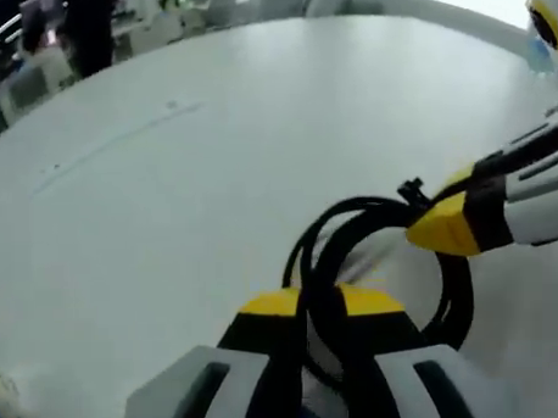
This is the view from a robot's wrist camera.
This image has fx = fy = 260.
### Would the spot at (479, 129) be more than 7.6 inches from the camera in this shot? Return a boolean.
True

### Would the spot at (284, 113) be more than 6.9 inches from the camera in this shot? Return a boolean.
True

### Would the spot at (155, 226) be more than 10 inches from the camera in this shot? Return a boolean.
False

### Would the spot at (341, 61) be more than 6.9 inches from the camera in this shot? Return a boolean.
True

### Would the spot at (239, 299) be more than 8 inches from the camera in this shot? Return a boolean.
False

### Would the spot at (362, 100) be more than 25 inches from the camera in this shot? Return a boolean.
False

